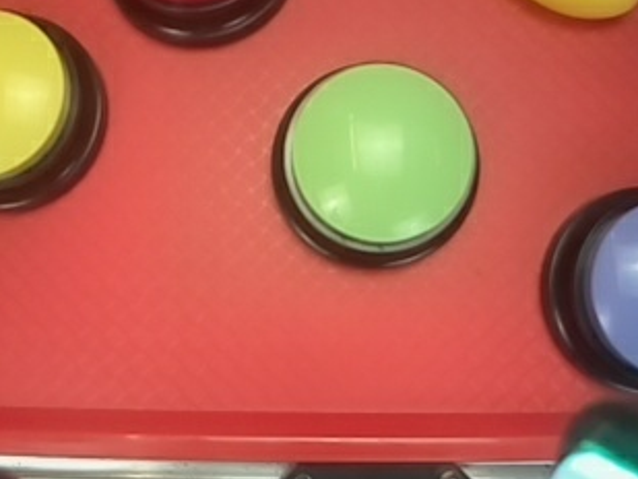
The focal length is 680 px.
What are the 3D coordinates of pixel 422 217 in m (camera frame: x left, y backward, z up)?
(-0.040, -0.266, 0.009)

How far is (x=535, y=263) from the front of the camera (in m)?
0.29

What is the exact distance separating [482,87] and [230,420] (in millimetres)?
181

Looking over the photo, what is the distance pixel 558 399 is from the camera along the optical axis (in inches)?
11.26

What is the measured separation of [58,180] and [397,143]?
0.14 m

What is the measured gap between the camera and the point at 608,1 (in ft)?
0.97

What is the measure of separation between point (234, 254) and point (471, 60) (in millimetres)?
136

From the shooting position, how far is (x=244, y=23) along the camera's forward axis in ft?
0.97

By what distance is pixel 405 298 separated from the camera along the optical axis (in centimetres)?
29.0

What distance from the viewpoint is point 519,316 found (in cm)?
29.0

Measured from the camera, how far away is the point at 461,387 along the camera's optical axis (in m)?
0.29

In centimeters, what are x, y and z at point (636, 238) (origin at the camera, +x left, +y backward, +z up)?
(-12.3, -26.2, 0.1)

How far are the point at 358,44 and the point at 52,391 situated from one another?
201mm

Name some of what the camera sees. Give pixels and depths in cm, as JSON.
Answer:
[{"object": "red tray", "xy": [157, 360], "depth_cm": 28.4}, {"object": "pale green button", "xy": [376, 155], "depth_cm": 26.8}]

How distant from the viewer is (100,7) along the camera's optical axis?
0.31 meters
